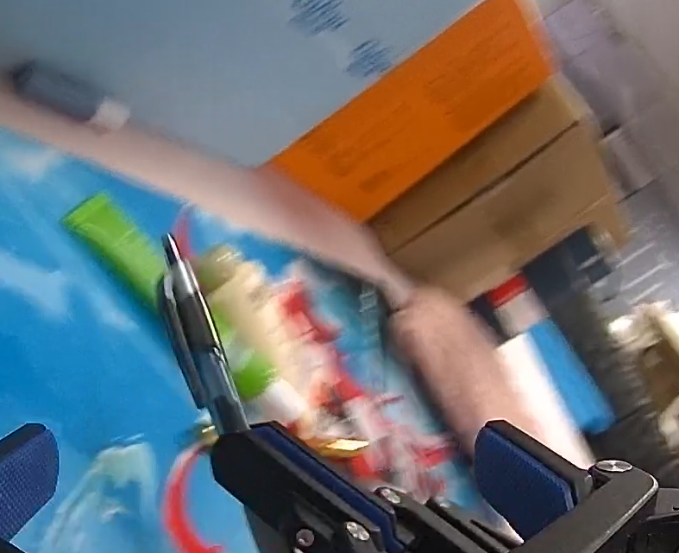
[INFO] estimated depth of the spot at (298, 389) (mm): 363
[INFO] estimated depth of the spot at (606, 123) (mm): 5720
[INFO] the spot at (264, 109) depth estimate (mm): 468
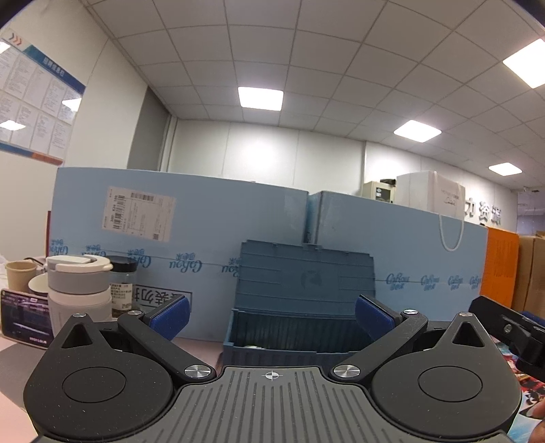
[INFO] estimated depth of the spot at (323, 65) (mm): 2158
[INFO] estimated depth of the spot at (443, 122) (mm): 2636
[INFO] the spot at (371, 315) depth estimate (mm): 115
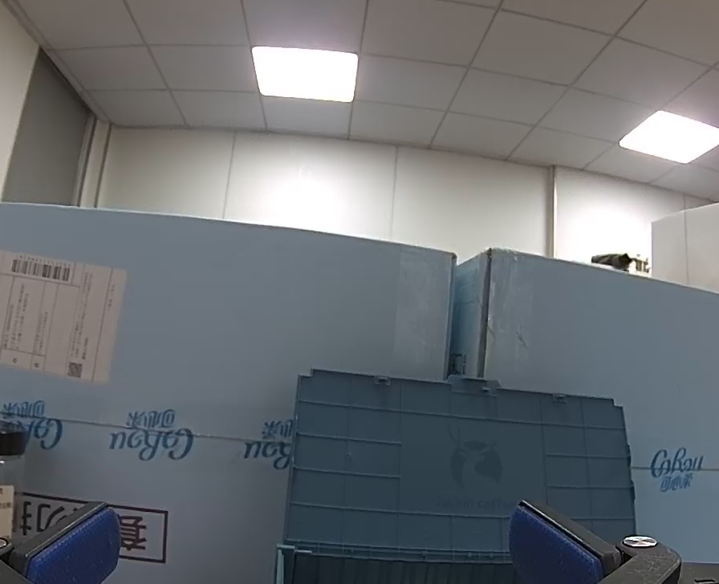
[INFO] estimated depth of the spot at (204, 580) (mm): 346
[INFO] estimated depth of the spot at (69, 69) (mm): 3251
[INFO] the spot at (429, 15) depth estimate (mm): 2661
